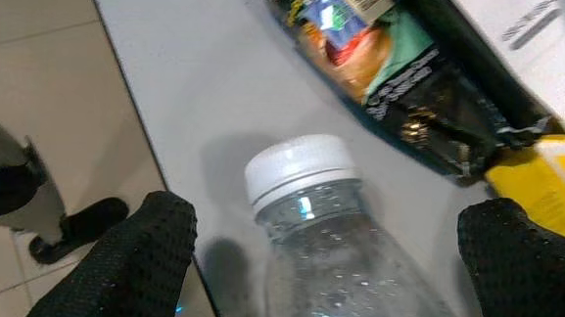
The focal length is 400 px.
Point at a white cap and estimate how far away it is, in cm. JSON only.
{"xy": [301, 162], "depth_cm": 9.8}
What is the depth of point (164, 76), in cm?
13.8
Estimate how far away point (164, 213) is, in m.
0.08
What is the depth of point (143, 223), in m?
0.08
